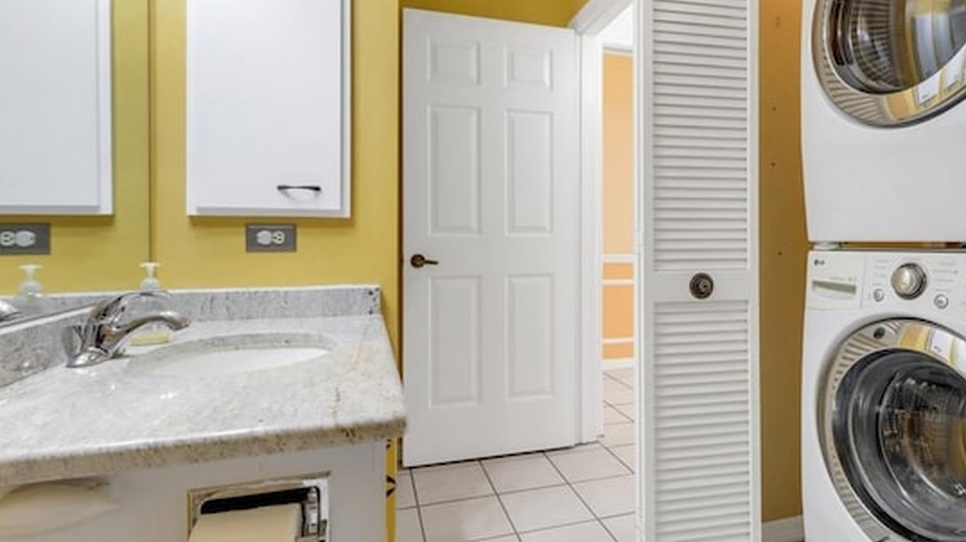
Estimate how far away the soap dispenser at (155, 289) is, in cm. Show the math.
Edges: (158, 262), (146, 346)
Physical size ≈ 18.8 cm
Size in pixels = √((158 − 146)² + (346 − 262)²) = 85 px
Focal length ≈ 530 px
Depth = focal length × physical size / size in pixels = 530 × 18.8 / 85 = 117.2 cm
